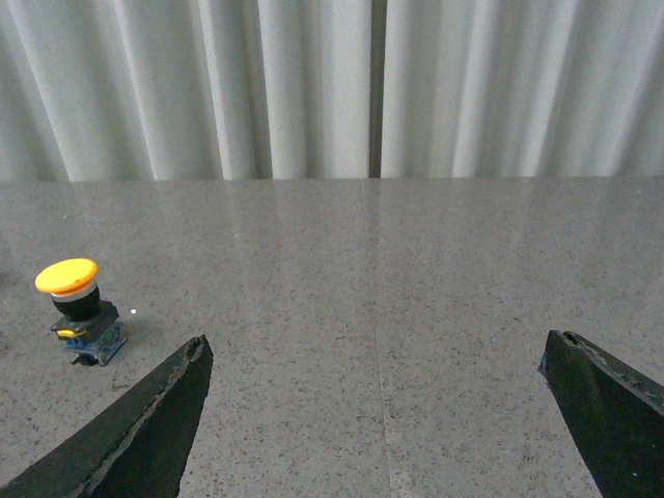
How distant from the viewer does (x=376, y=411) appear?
0.899 feet

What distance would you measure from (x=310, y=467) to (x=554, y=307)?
0.849 ft

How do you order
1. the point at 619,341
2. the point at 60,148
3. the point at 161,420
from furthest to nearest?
the point at 60,148 → the point at 619,341 → the point at 161,420

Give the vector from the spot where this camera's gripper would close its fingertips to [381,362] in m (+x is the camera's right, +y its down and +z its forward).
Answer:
(0.029, 0.060, 0.212)

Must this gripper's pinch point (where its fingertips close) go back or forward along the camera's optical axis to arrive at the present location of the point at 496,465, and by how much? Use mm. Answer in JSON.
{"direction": "forward", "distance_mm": 139}

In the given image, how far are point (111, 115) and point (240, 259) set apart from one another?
39.8 cm

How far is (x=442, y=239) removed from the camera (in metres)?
0.482

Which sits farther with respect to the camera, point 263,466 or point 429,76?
point 429,76

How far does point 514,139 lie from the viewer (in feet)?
2.172

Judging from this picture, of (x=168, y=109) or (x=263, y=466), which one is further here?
(x=168, y=109)

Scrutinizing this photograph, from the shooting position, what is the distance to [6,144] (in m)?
0.648

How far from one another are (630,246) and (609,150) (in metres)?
0.268

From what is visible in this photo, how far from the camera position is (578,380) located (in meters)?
0.087

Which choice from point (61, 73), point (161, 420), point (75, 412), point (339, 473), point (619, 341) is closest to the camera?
point (161, 420)

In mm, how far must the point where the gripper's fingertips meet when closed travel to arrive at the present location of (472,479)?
184

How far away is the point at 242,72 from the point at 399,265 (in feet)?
1.315

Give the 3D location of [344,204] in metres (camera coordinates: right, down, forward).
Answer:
(0.017, -0.067, 0.569)

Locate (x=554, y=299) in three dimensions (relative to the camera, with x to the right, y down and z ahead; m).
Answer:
(0.205, 0.042, 0.378)

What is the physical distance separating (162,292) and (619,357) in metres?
0.395

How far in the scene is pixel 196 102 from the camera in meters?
0.652

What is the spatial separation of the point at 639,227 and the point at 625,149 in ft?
0.710

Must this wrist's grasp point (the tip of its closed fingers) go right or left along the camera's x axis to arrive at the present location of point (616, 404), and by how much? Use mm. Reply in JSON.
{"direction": "right", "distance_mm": 46}

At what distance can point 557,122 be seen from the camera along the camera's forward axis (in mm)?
643

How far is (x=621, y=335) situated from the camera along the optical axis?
0.335 m

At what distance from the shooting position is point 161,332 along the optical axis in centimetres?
34.4

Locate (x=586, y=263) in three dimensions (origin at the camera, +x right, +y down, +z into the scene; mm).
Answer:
(269, 10, 434)

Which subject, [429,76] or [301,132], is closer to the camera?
[429,76]
